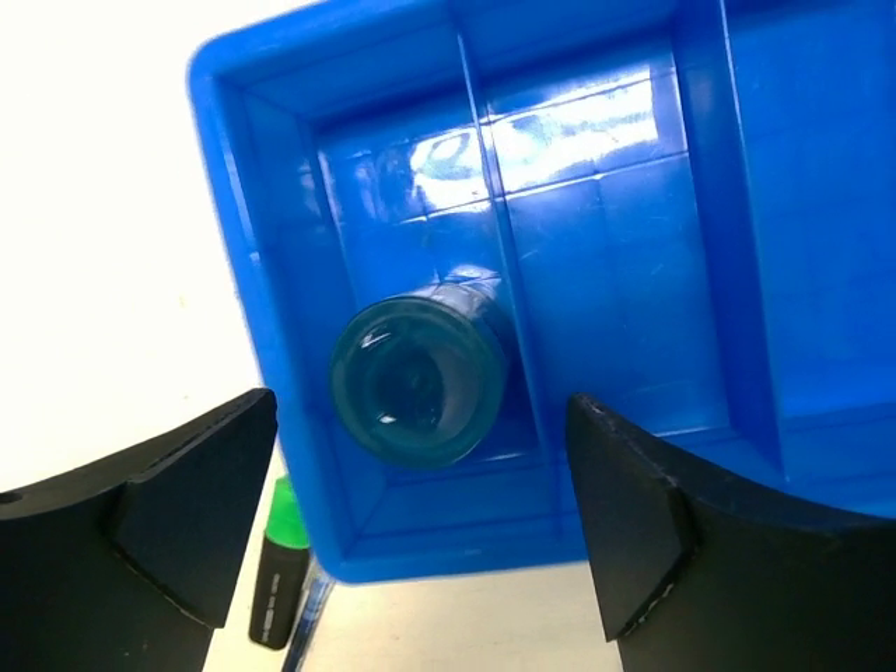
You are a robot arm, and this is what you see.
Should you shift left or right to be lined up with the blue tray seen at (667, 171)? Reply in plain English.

In this image, the blue tray seen at (667, 171) sits on the gripper's right.

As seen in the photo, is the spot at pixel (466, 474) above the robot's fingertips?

No.

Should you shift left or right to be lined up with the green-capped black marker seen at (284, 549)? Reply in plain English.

In this image, the green-capped black marker seen at (284, 549) sits on the gripper's left.

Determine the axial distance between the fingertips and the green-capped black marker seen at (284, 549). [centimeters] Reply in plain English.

Along the gripper's pointing direction, the green-capped black marker seen at (284, 549) lies ahead of the fingertips by 1.7 cm.

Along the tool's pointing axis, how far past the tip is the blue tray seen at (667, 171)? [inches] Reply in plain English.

The approach depth from the fingertips to the blue tray seen at (667, 171) is about 4.8 in.

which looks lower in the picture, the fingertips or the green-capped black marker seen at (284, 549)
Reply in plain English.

The green-capped black marker seen at (284, 549) is lower in the picture.

